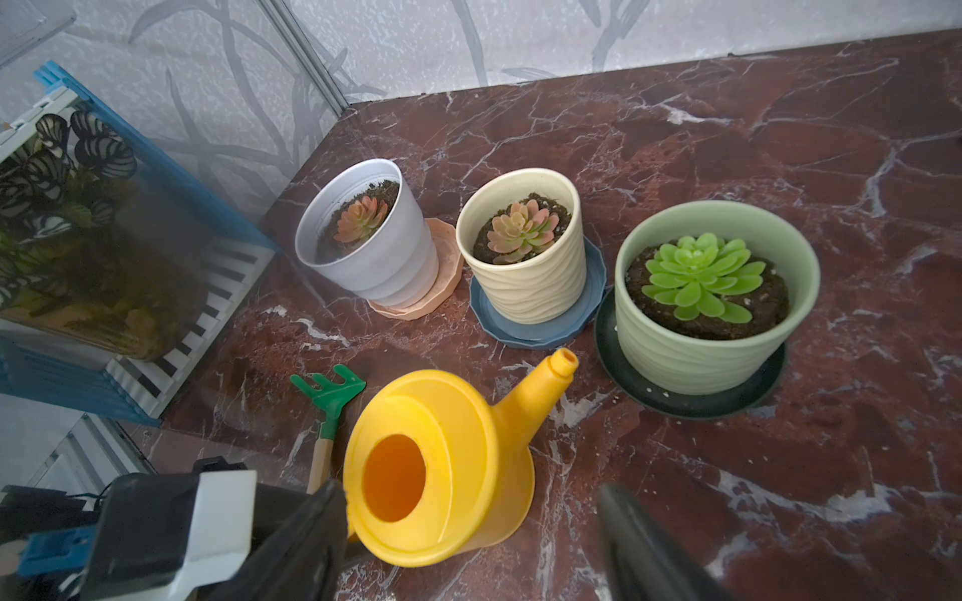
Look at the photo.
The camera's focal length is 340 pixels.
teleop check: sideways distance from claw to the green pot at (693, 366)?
Maybe 13.8 centimetres right.

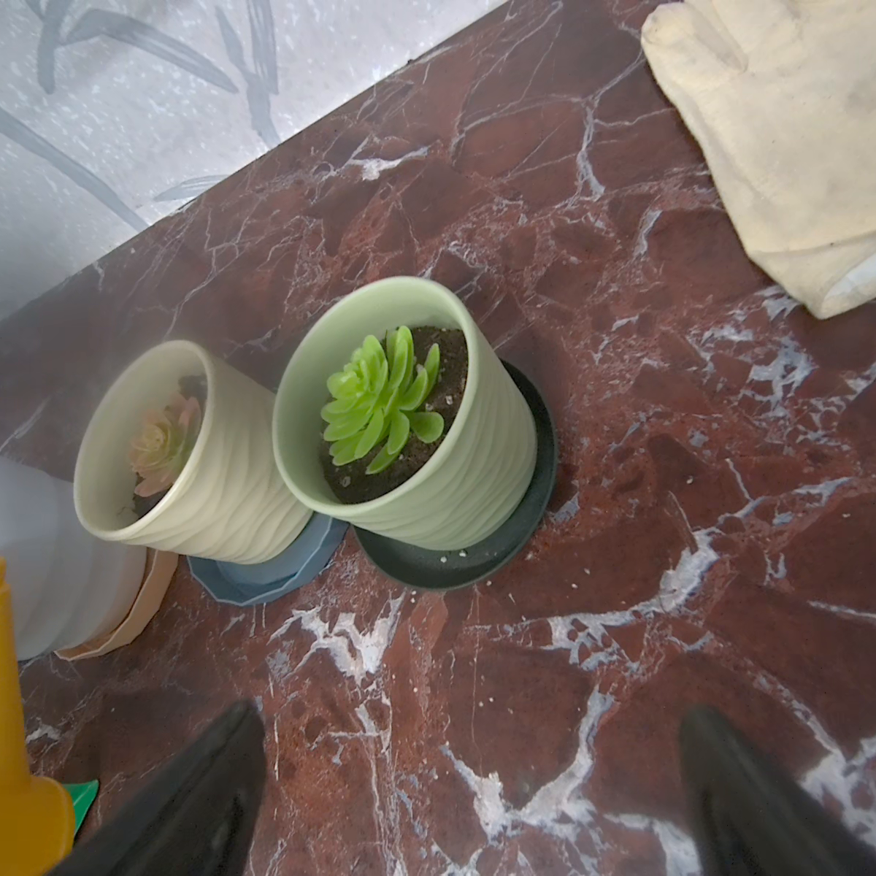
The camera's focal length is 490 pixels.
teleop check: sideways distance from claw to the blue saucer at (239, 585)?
Maybe 15.3 centimetres left.

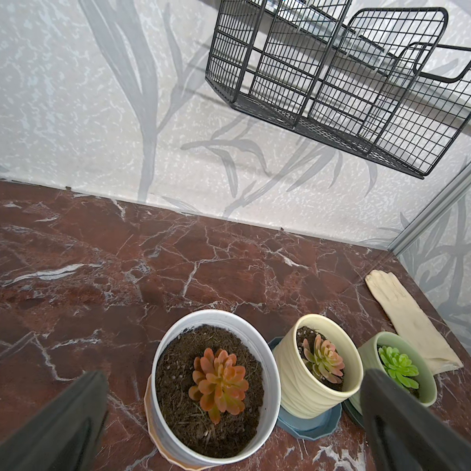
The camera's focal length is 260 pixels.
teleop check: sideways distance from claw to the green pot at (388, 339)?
Maybe 25.5 centimetres right.

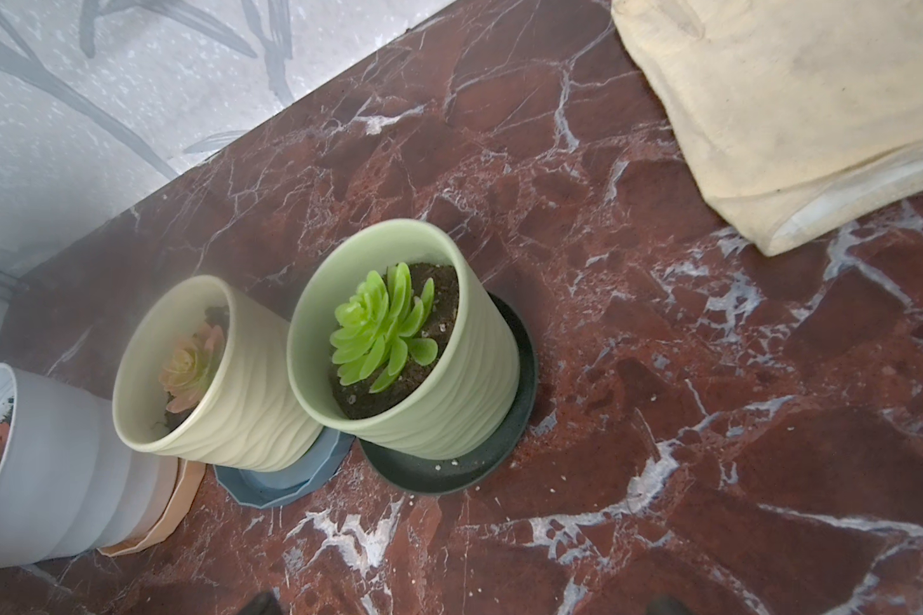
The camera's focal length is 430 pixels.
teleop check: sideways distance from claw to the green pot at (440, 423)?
Maybe 1.2 centimetres left.

